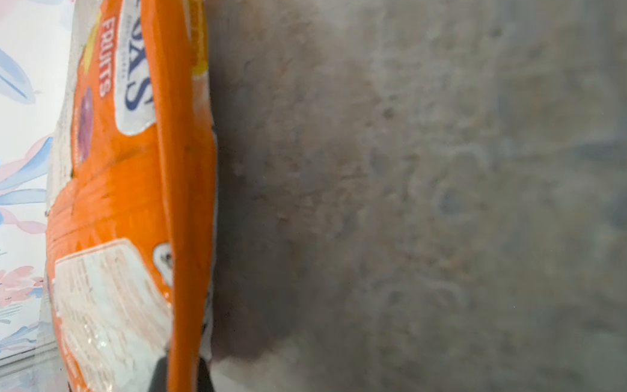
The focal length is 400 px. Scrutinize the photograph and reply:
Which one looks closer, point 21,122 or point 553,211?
point 553,211

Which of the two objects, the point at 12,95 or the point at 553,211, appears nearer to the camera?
the point at 553,211

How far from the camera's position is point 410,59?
0.069 m

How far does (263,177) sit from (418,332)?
4.3cm

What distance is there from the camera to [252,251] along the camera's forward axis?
0.108 meters

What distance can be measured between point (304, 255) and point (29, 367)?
106.1 cm

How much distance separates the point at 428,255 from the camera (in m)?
0.074

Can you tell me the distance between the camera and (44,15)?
230mm

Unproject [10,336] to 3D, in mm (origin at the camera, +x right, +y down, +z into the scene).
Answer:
(-599, 277, 706)

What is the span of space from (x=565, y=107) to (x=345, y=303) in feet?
0.156

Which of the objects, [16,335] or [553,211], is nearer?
[553,211]

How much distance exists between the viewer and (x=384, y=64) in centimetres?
7.2

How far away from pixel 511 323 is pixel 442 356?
0.013 meters

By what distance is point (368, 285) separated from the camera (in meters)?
0.083

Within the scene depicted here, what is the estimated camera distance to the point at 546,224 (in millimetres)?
62

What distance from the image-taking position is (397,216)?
0.076m

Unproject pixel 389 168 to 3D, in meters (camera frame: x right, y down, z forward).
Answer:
(0.011, -0.005, 0.075)

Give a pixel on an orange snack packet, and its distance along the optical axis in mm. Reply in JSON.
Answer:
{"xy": [131, 190], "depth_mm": 81}
